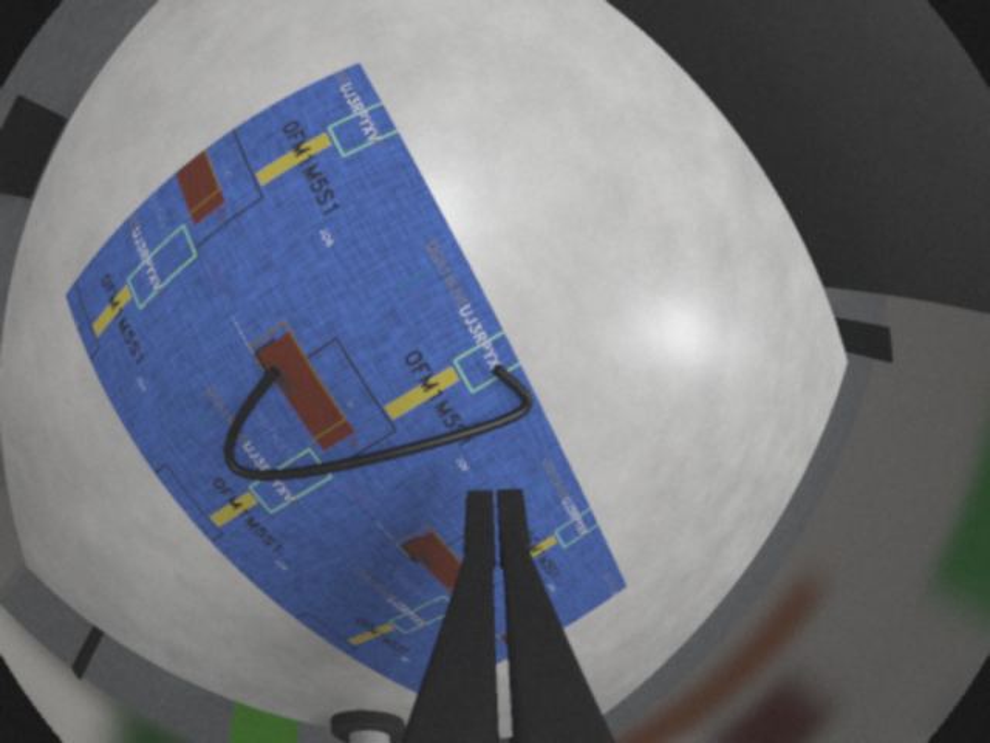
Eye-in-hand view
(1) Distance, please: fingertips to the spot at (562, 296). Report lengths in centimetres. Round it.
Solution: Estimated at 13 cm.
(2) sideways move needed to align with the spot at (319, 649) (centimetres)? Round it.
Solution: That's 15 cm to the left.
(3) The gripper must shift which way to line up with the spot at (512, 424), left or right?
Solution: That's right.
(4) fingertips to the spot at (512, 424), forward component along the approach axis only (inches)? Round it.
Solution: Around 3 in to go.
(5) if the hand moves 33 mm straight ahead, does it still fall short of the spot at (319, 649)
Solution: Nope
